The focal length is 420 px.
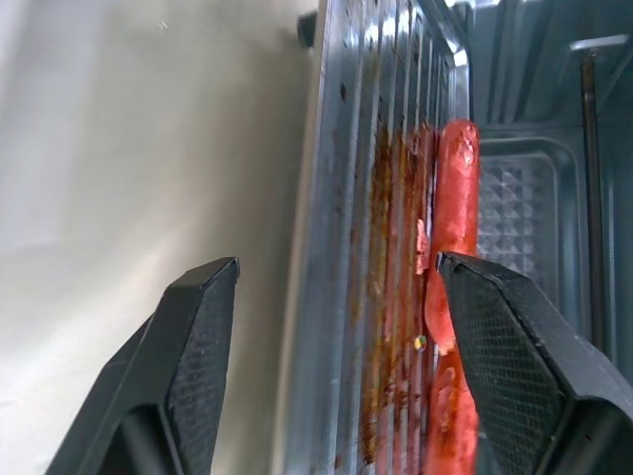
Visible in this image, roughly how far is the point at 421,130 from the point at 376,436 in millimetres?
127

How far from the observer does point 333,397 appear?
109 mm

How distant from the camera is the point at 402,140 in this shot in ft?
0.534

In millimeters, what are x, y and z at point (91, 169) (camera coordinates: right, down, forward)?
(-74, -22, 134)

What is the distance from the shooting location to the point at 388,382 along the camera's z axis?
144mm

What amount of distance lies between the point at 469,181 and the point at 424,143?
26mm

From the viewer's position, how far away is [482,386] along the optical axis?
0.266ft

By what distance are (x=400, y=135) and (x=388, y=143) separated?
17mm

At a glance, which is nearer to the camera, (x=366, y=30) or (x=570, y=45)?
(x=366, y=30)

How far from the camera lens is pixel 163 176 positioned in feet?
0.544

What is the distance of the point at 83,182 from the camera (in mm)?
131

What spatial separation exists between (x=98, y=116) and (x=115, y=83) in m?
0.016

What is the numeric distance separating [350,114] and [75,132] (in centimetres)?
8.6

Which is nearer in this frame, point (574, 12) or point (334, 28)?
point (334, 28)

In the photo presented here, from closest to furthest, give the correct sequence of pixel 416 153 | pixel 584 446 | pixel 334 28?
pixel 584 446
pixel 334 28
pixel 416 153

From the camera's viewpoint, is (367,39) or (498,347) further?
(367,39)

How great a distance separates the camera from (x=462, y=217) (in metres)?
0.181

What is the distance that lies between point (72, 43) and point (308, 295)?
0.371 ft

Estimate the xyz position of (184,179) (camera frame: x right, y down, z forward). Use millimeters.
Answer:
(-56, -25, 177)

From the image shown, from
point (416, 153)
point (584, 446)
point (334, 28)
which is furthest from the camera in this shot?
point (416, 153)

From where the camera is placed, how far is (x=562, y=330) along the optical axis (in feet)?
0.217

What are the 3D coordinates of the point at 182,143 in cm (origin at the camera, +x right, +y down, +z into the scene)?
(-5.7, -4.0, 17.7)

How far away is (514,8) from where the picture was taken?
212mm
